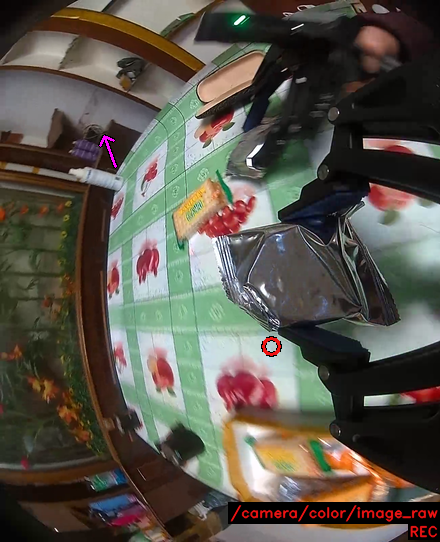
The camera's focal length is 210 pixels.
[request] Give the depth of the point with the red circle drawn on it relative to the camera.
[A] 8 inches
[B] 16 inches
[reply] A
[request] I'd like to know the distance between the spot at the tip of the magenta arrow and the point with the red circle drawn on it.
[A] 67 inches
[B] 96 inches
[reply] A
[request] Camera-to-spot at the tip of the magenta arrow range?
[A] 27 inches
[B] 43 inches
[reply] B
